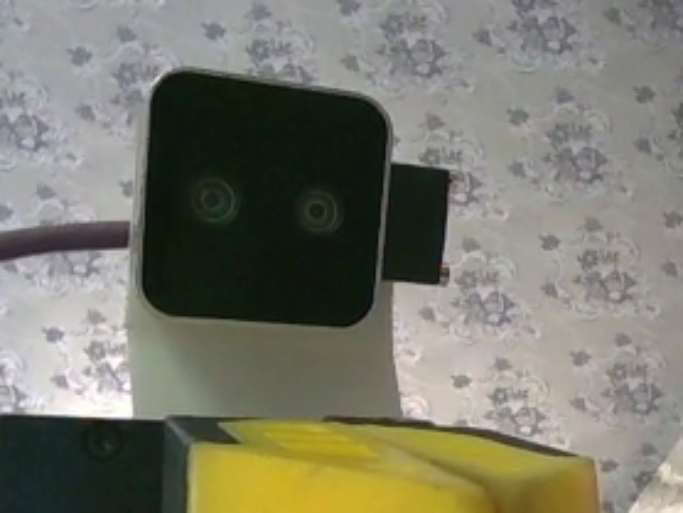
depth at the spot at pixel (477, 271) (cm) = 66.4
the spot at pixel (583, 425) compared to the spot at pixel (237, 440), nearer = spot at pixel (237, 440)
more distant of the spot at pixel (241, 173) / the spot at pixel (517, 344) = spot at pixel (517, 344)
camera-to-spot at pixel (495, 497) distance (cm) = 8.6
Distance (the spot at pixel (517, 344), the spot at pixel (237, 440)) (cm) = 57.8
